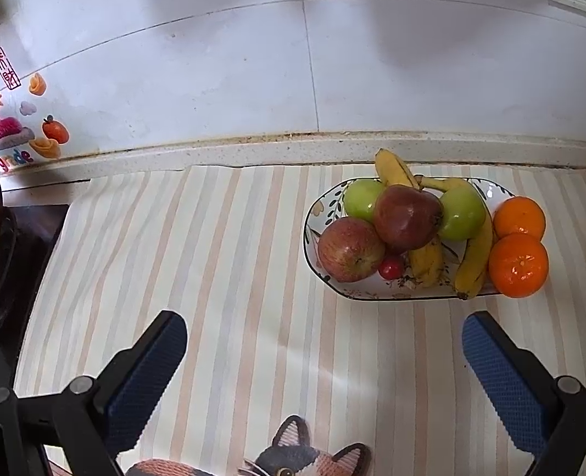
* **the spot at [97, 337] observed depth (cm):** 37
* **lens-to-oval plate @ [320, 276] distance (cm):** 34
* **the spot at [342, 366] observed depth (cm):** 32
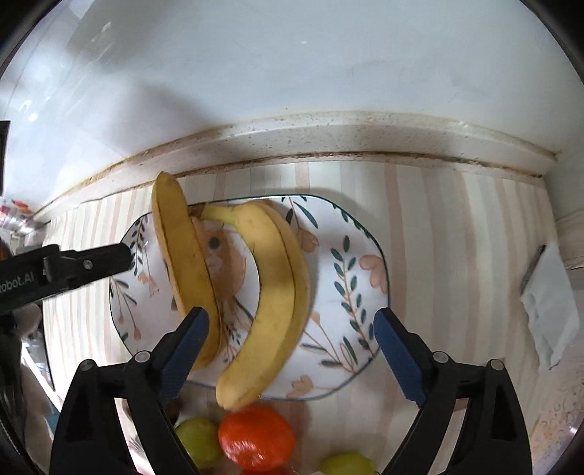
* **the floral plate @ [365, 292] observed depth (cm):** 16
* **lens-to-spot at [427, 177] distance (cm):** 18
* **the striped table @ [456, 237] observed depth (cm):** 17
